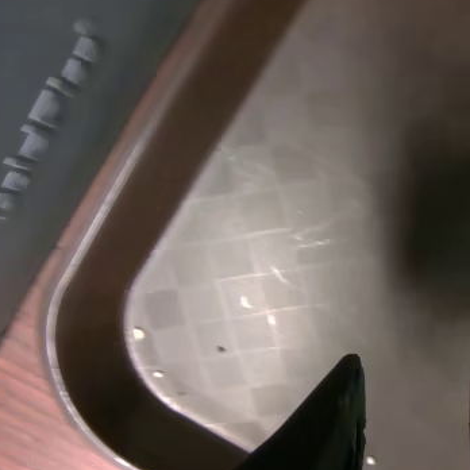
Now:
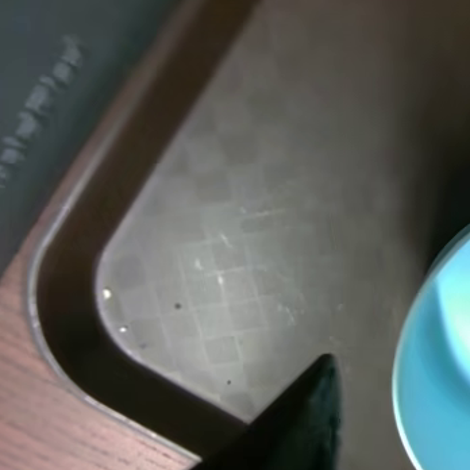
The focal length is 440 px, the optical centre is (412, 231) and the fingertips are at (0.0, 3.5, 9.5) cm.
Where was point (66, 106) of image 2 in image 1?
[81, 107]
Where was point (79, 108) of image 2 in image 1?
[98, 112]
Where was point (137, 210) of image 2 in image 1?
[172, 236]
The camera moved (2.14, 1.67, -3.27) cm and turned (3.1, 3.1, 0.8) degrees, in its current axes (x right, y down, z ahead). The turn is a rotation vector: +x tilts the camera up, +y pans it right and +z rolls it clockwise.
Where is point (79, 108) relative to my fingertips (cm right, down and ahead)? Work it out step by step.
In image 1: (98, 112)
Lens distortion: small
Without the rotation = (98, 112) rotated by (-3.1, -3.1, -0.8) degrees = (64, 138)
Shift in y = 138 - 108 = 30 px
Pixels from centre = 138 - 231 = -93 px
Depth = (focal length * move down - pixels from centre * move ahead) / shift = (440 * 1.67 - (-93) * (-3.27)) / 30 = (734.8 - 304.11) / 30 = 430.69 / 30 = 14.4 cm
Right of the camera ~ -11.1 cm
Down from the camera ~ -4.1 cm
From the fingertips = (right, down, depth) - fingertips = (-11.1, -4.1, 14.4) - (0.0, 3.5, 9.5) = (-11.1, -7.6, 4.9) cm
If I closed now, would that point be between the fingertips? no
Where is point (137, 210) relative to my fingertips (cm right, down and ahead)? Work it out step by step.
In image 1: (172, 236)
Lens distortion: small
Without the rotation = (172, 236) rotated by (-3.1, -3.1, -0.8) degrees = (140, 264)
Shift in y = 264 - 210 = 54 px
Pixels from centre = 264 - 231 = 33 px
Depth = (focal length * move down - pixels from centre * move ahead) / shift = (440 * 1.67 - 33 * (-3.27)) / 54 = (734.8 - (-107.91)) / 54 = 842.71 / 54 = 15.6 cm
Right of the camera ~ -9.9 cm
Down from the camera ~ -0.8 cm
From the fingertips = (right, down, depth) - fingertips = (-9.9, -0.8, 15.6) - (0.0, 3.5, 9.5) = (-9.9, -4.3, 6.1) cm
If I closed now, would that point be between the fingertips? no
